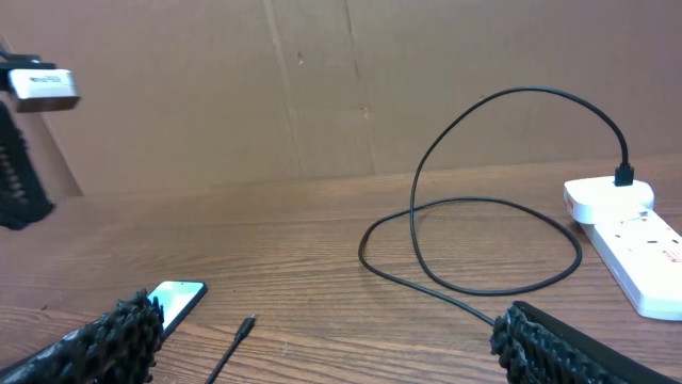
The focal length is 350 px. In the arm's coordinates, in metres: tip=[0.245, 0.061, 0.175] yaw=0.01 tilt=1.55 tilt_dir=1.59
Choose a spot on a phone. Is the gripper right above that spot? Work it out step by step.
Phone: pixel (178, 294)
Where the gripper would land: below the image
Error right in the image ≈ -0.241 m
Error up in the image ≈ 0.254 m
Image right, in the arm's axes = (cos(yaw), sin(yaw)) = (cos(0.01), sin(0.01)) = (1.000, 0.010)
Image up, in the arm's axes = (-sin(yaw), cos(yaw)) = (-0.010, 1.000)
Move = error right * image right + error up * image up = -0.241 * (1.000, 0.010) + 0.254 * (-0.010, 1.000) = (-0.244, 0.252) m
Target = tip + move = (0.245, 0.061) + (-0.244, 0.252) = (0.001, 0.313) m
Length of the move = sqrt((-0.244)^2 + 0.252^2) = 0.351 m
Lined up (within 0.02 m)? 0.351 >= 0.02, so no
